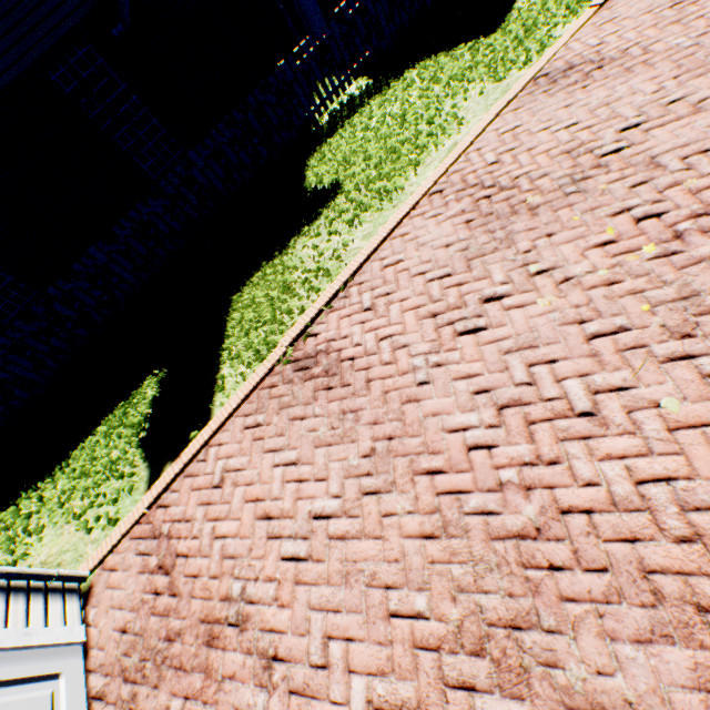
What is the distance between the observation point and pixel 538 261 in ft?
11.7

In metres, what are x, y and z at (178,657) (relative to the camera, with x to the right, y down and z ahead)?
(-1.55, 2.64, 3.11)

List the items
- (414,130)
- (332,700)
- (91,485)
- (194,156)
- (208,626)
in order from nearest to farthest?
(332,700) < (208,626) < (91,485) < (414,130) < (194,156)

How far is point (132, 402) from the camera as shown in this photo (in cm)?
548

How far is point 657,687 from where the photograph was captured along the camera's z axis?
1.84 m

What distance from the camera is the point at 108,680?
3.29 metres

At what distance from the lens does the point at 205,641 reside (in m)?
3.06

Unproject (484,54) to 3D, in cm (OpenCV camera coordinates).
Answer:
(242, -561, 664)

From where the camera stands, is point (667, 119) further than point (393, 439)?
Yes

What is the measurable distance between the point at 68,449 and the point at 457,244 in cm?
649

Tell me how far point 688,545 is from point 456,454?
1.43 m

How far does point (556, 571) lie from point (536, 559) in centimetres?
12

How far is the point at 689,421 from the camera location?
2.35 metres

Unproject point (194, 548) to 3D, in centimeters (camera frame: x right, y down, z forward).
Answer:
(-164, 198, 364)

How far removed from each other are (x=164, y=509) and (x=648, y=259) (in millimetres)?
5518

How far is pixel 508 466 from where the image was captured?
107 inches

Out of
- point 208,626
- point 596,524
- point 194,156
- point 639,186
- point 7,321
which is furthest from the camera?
point 7,321

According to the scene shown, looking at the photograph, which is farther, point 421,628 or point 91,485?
point 91,485

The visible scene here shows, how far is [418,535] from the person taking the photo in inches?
108

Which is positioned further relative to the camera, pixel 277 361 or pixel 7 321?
pixel 7 321

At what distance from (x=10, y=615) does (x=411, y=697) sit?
3660mm

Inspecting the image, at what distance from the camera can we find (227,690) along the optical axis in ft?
9.11

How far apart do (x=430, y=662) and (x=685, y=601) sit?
4.95 feet
